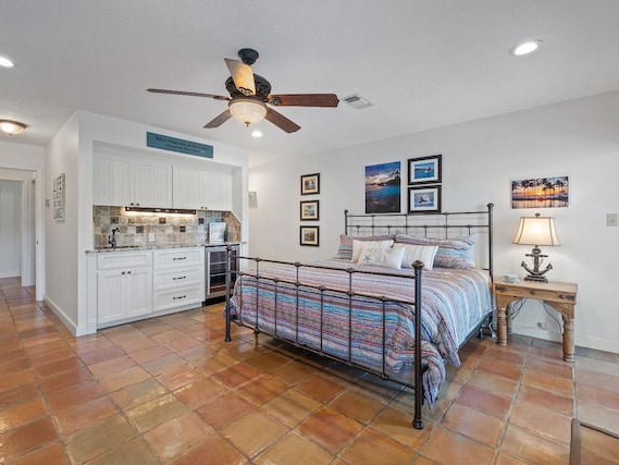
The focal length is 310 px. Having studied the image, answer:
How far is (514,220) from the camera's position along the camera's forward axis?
361 cm

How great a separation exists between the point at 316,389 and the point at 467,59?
283cm

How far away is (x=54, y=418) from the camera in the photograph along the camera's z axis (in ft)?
6.50

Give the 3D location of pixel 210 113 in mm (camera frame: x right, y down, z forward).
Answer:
(-1152, -1378, 3550)

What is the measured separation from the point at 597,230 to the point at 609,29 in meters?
1.92

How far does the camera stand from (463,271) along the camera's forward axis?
11.0ft

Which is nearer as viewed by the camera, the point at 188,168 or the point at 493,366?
the point at 493,366

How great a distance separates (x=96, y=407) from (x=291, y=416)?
1359 mm

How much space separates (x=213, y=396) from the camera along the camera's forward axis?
2.25m

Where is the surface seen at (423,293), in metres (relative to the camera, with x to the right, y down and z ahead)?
(0.84, 0.45, 2.28)

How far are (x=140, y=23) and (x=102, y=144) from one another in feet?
7.39

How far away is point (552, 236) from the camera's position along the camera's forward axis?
3117 millimetres

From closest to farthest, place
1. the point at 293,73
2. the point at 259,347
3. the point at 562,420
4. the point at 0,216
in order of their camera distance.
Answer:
the point at 562,420 < the point at 293,73 < the point at 259,347 < the point at 0,216

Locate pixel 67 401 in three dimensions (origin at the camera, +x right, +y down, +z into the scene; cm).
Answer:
(-174, 122, 218)

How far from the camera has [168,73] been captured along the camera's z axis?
2.58m

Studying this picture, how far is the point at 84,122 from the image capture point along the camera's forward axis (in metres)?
3.43

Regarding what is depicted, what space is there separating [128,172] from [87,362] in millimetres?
2377

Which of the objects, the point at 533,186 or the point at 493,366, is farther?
the point at 533,186

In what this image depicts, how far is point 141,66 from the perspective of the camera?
2.49m

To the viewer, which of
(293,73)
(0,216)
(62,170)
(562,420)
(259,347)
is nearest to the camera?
(562,420)

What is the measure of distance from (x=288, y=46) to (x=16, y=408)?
3.18m

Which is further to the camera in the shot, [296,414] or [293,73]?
[293,73]

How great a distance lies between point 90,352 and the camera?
3.01 m
